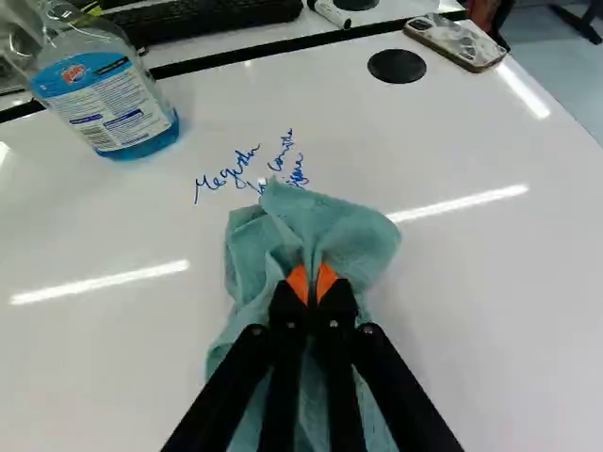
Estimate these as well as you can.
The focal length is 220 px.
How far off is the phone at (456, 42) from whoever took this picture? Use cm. Roughly 35.4 cm from the viewpoint.
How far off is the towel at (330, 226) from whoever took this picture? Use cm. Roughly 17.6 cm from the viewpoint.
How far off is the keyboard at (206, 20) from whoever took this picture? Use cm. Roughly 39.1 cm from the viewpoint.
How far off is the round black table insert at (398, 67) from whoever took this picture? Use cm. Roughly 35.0 cm from the viewpoint.
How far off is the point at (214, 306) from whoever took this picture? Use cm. Roughly 21.6 cm from the viewpoint.
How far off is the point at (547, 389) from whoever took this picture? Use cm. Roughly 17.3 cm from the viewpoint.
